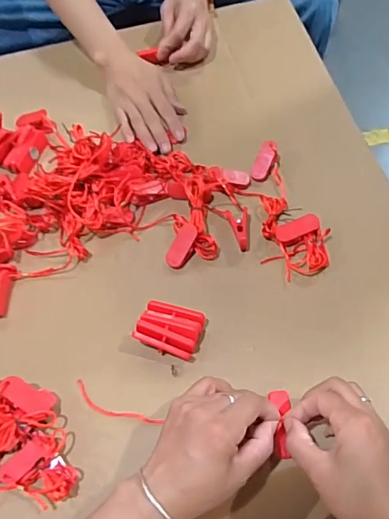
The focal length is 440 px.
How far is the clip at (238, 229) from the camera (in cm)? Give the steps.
Edge pixels: (243, 207), (243, 252)
True size: about 4.9 cm
Apparent size = 252 - 207 = 45 px
Depth = focal length * true size / apparent size = 440 * 4.9 / 45 = 47.9 cm
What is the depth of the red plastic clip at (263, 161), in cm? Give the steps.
Edge pixels: (274, 142), (254, 181)
True size: about 5.2 cm
Apparent size = sqrt((274 - 254)^2 + (181 - 142)^2) = 44 px
Depth = focal length * true size / apparent size = 440 * 5.2 / 44 = 52.0 cm
